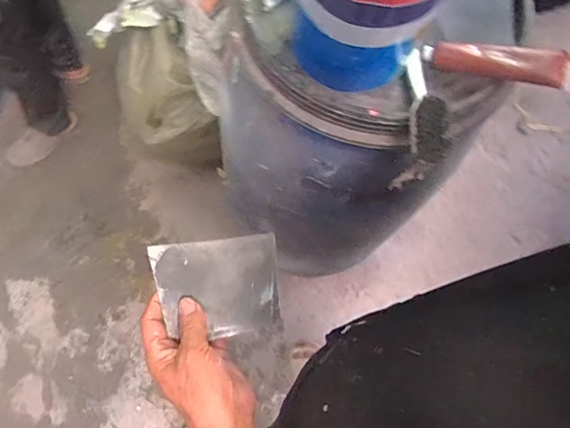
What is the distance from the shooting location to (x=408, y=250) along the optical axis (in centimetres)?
157.1

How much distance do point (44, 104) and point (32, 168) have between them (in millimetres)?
224

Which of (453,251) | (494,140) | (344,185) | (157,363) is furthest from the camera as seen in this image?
(494,140)

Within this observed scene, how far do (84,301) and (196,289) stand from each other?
1.15 metres

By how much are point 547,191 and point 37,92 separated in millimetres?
1837

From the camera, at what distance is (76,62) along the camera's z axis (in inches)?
61.15

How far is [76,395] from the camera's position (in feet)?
4.34

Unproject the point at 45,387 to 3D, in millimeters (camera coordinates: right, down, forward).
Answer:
(-713, 517, 1317)

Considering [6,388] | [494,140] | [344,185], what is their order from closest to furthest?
[344,185] < [6,388] < [494,140]

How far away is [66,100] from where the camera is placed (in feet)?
5.13

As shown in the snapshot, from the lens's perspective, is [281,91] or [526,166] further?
[526,166]

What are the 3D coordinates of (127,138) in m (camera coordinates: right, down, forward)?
(-0.578, -0.278, 1.645)

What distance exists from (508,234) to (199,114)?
3.784 feet

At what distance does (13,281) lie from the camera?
139.6cm

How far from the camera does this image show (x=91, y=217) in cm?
151.8

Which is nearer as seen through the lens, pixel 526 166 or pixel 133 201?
pixel 133 201

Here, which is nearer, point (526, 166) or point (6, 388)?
point (6, 388)

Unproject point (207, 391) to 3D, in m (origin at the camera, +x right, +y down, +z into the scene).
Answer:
(-0.065, 0.148, 0.378)

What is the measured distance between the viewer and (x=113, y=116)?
5.449 ft

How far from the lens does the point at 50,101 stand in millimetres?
1521

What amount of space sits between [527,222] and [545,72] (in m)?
1.21

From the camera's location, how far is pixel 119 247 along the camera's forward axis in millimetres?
1463

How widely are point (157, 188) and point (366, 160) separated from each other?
1.04 m
